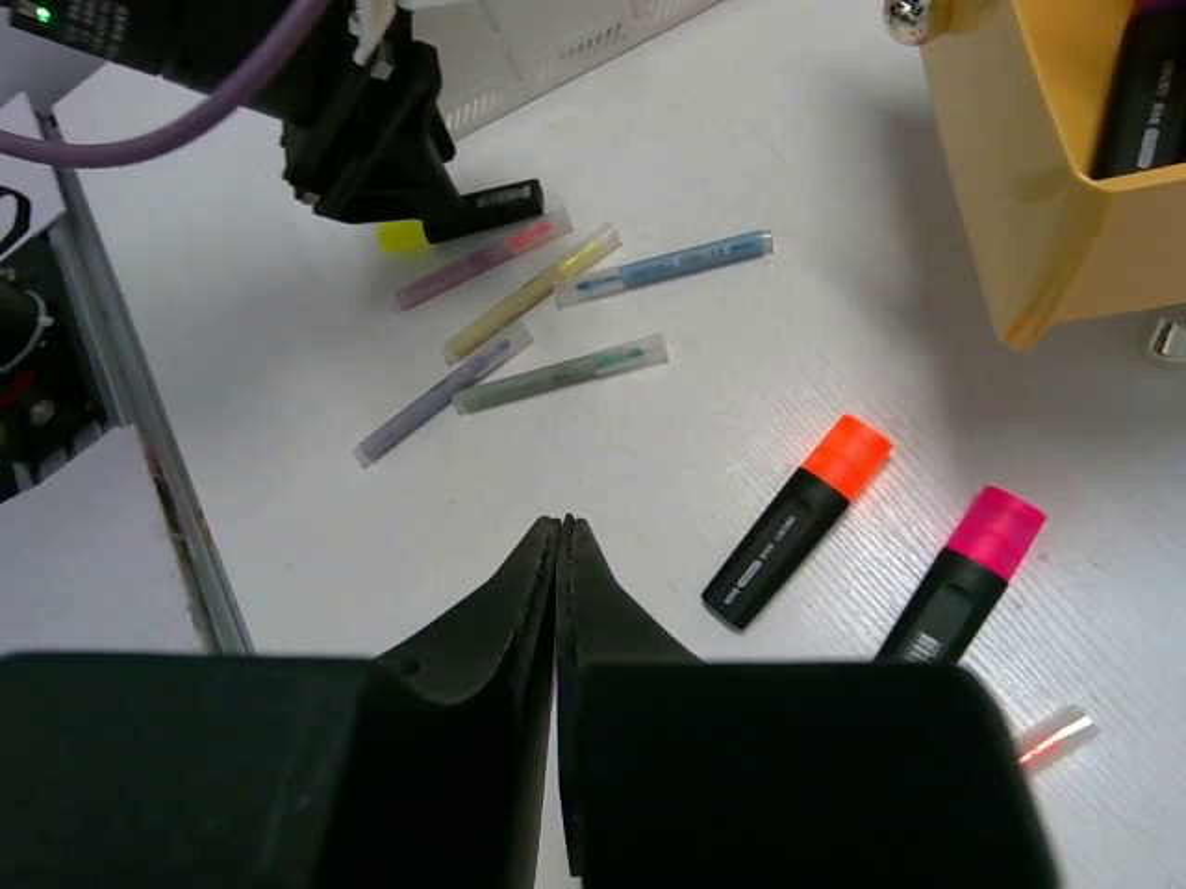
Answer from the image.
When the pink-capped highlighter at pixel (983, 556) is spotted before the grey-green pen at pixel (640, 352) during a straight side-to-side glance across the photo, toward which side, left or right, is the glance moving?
Left.
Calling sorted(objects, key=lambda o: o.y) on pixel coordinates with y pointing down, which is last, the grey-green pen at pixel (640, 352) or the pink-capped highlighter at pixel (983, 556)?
The pink-capped highlighter.
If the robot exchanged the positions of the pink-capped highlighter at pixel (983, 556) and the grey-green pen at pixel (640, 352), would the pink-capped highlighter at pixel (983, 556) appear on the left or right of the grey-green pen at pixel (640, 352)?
Left.
